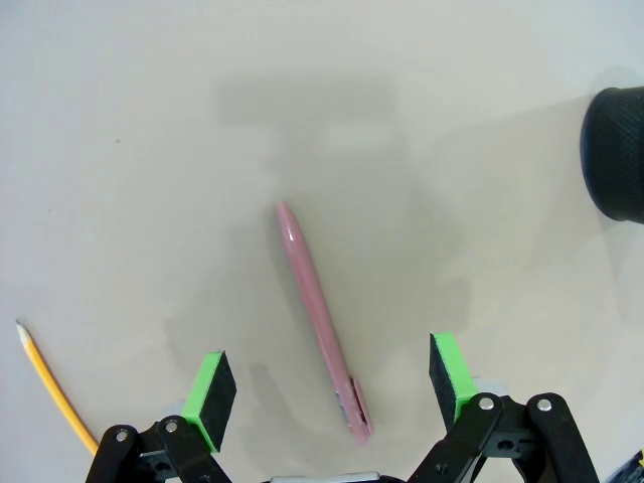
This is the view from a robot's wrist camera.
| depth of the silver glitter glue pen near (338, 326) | Not in the image. |
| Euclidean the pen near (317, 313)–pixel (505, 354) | 4.5 inches. |
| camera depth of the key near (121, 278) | Can't see any key. |
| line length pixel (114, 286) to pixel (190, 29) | 5.2 inches. |
